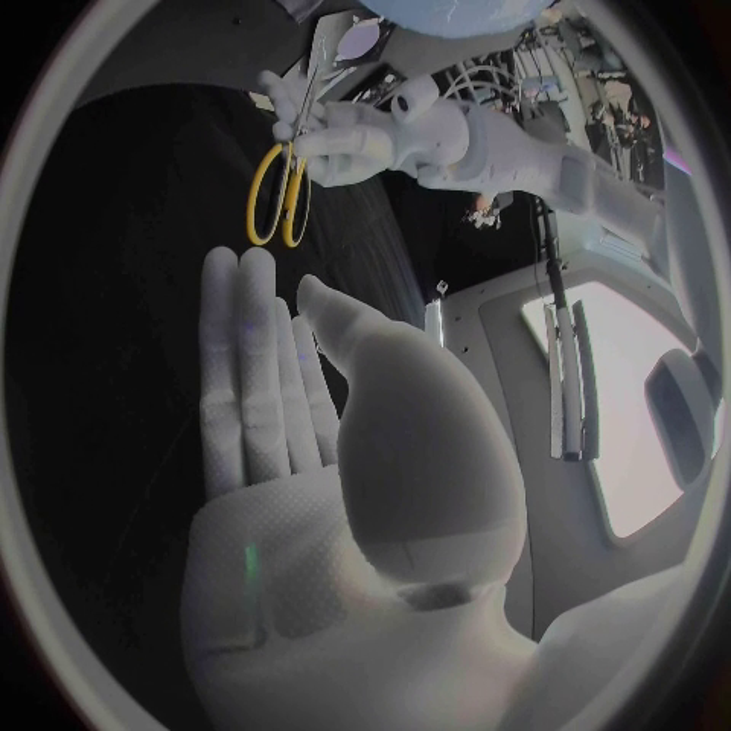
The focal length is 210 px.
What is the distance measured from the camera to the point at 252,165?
0.54 m

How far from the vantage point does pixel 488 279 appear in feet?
8.70

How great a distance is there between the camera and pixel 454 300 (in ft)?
9.08

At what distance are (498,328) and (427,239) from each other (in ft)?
4.60

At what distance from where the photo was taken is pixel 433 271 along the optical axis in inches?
111.11

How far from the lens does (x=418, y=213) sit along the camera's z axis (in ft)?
8.15

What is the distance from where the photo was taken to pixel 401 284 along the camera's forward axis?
6.550 ft

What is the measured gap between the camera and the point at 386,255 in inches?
68.32

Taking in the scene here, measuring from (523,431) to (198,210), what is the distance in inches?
77.38

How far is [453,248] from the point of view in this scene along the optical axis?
2.59m

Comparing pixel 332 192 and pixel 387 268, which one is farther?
pixel 387 268

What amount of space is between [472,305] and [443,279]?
57.4 centimetres

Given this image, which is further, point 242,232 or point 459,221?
point 459,221

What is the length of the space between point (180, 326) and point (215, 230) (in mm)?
238

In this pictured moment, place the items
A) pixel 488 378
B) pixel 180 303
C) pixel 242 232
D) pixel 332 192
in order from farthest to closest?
pixel 488 378, pixel 332 192, pixel 242 232, pixel 180 303

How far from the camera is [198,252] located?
15.07 inches

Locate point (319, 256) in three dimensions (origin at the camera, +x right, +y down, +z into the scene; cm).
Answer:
(-17.7, -37.3, 82.6)

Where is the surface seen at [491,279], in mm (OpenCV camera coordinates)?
(1970, -1036, 2636)

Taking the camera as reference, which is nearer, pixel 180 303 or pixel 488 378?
pixel 180 303

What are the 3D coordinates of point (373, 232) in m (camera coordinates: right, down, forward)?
(0.111, -0.875, 1.556)

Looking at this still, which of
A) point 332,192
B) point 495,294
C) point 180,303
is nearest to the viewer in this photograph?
point 180,303

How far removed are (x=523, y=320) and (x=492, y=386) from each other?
2.873 ft

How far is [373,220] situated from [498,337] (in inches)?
62.88
